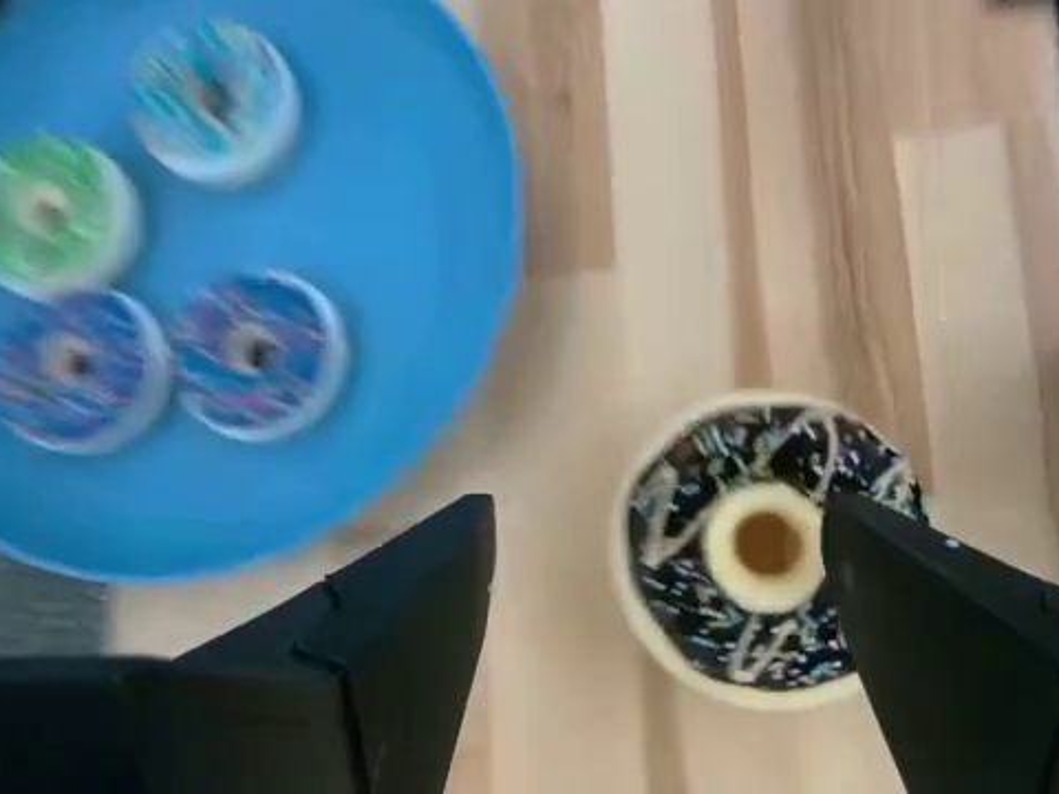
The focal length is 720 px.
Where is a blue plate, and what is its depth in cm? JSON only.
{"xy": [384, 217], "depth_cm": 19.1}
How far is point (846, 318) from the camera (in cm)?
18.1
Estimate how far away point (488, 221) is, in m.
0.177
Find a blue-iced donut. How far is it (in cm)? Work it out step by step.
Location: (263, 345)
Opposite edges: (180, 366), (344, 348)
Apparent size = √((344 - 180)² + (366 - 348)²) = 165 px
Actual size ≈ 4.1 cm
Distance from the camera = focal length × actual size / apparent size = 720 × 4.1 / 165 = 17.9 cm
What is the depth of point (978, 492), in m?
0.173
